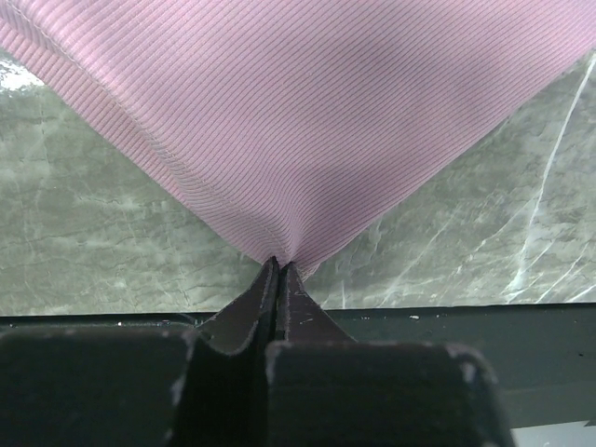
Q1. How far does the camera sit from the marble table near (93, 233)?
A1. 0.132 metres

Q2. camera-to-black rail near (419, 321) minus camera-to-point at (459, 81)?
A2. 0.065 metres

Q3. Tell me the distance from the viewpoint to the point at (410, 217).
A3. 0.151 metres

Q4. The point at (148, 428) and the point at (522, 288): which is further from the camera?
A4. the point at (522, 288)

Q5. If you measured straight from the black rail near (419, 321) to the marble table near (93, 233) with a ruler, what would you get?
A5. 0.154 metres

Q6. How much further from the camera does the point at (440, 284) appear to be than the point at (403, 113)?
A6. 0.052 metres

